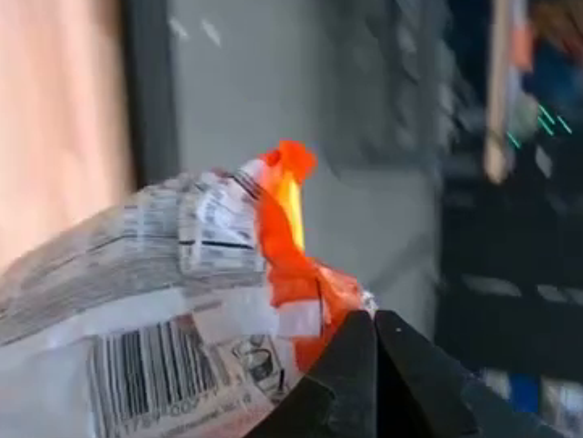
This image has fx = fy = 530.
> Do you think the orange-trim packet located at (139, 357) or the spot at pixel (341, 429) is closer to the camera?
I'd say the spot at pixel (341, 429).
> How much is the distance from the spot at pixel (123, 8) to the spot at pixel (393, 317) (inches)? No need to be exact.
That's roughly 13 inches.
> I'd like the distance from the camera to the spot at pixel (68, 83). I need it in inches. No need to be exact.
Around 13 inches.
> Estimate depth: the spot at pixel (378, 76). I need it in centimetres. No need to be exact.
About 262 centimetres.
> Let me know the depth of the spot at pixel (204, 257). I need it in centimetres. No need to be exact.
Maybe 12 centimetres.
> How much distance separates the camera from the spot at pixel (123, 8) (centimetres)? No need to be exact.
It's roughly 36 centimetres from the lens.
